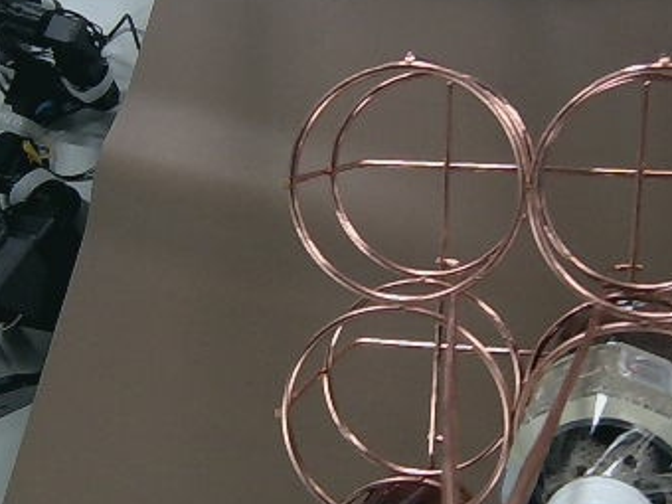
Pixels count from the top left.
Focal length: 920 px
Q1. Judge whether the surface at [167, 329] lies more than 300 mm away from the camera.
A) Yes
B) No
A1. A

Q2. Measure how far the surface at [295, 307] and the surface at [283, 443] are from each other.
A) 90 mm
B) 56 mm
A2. A

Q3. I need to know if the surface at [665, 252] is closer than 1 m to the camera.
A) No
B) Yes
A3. B

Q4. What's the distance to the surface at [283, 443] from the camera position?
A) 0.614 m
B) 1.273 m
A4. A

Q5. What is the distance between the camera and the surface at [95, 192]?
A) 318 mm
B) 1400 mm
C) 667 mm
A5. C

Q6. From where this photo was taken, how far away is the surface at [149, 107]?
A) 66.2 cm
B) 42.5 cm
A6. A

